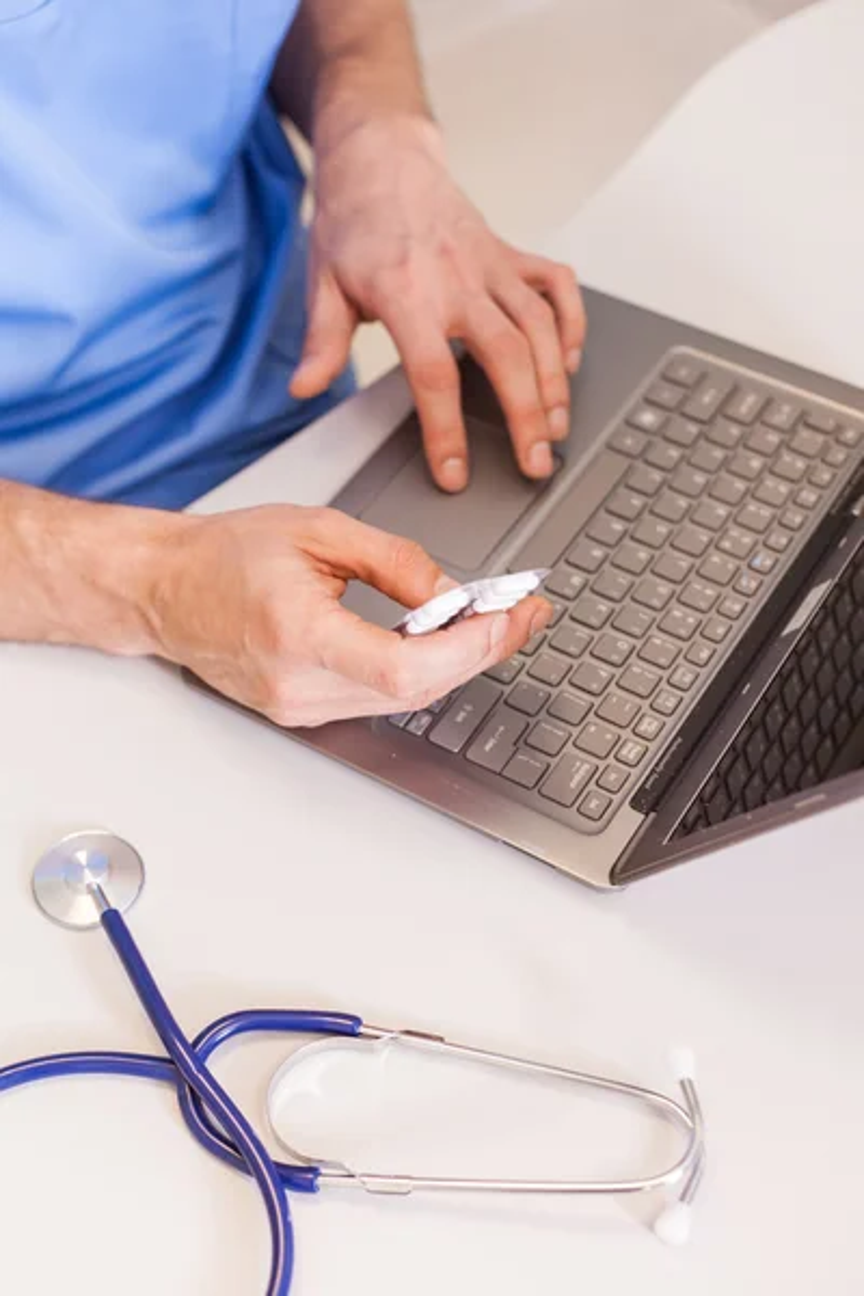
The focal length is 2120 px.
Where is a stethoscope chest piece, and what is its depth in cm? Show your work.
Position in the image: (87, 878)
Endpoints: (37, 899), (139, 856)
Span in the image = √((139 - 37)² + (899 - 856)²) = 111 px
Real span ≈ 4.5 cm
Distance from the camera = focal length · real span / span in the image = 2120 · 4.5 / 111 = 85.9 cm
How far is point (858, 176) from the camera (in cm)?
114.3
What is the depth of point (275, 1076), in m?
0.812
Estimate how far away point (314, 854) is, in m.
0.872
